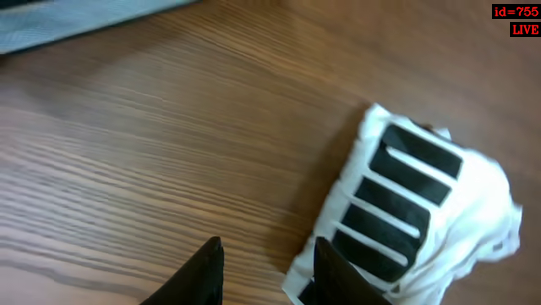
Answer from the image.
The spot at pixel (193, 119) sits 24cm from the camera.
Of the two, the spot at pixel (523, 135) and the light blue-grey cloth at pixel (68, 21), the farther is the spot at pixel (523, 135).
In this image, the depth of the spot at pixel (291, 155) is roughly 26cm.
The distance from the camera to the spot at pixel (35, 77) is 20cm.
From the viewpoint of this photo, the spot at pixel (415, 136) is 25cm away.
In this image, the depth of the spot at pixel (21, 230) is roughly 23cm.
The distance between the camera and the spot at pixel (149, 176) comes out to 24cm.
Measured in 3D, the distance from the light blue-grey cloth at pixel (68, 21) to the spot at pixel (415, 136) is 30cm.
